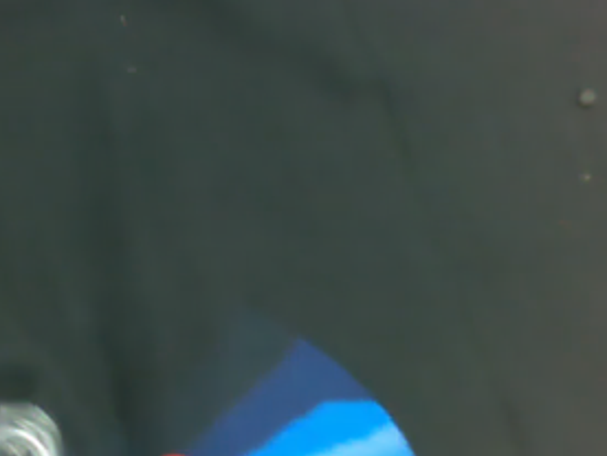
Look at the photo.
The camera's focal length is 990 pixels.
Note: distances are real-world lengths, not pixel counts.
the spot at pixel (128, 417) / the spot at pixel (93, 243) distance ... 9.0 cm
true distance the spot at pixel (161, 263) to the spot at pixel (254, 228) ... 5.2 cm
direct distance the spot at pixel (73, 122)–the spot at pixel (429, 265) ... 20.1 cm
the spot at pixel (429, 265) distance from lens ... 53.5 cm
the spot at pixel (254, 228) camera range ... 51.6 cm
